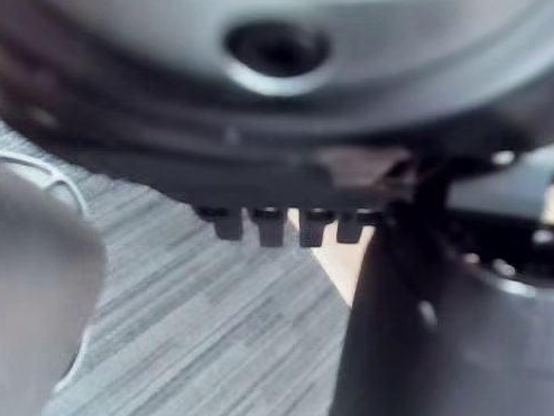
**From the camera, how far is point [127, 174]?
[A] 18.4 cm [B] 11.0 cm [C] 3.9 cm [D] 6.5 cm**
D

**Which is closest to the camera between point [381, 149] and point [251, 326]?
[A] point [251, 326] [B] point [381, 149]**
B

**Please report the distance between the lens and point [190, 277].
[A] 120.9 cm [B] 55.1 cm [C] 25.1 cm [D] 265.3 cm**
B

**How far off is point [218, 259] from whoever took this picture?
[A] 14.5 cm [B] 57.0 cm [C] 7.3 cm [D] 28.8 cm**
B

